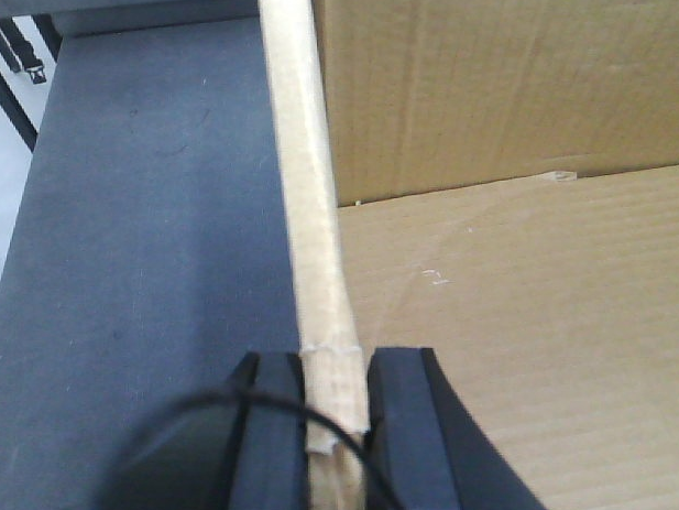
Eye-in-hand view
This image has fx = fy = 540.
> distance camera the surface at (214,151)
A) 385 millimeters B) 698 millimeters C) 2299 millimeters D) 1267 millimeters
B)
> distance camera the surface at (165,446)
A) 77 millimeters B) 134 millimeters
A)
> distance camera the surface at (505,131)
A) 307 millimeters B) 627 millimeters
A)
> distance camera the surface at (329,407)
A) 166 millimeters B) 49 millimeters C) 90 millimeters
C)
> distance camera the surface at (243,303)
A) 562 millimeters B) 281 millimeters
A)
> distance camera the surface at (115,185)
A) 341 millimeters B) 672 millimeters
B)
